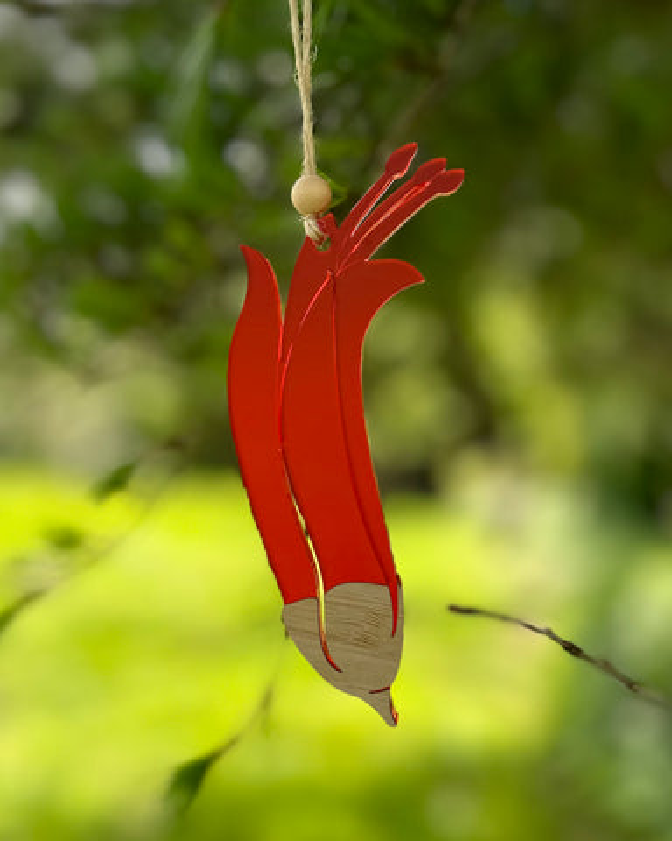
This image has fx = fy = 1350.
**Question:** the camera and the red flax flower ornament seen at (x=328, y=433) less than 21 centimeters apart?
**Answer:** No

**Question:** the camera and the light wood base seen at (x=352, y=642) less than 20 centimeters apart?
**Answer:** No

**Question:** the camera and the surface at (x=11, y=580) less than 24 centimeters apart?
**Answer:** No

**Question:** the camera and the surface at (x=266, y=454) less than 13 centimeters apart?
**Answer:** No

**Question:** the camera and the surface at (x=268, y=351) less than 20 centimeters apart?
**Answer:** No

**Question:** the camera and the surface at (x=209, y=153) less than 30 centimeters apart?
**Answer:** No

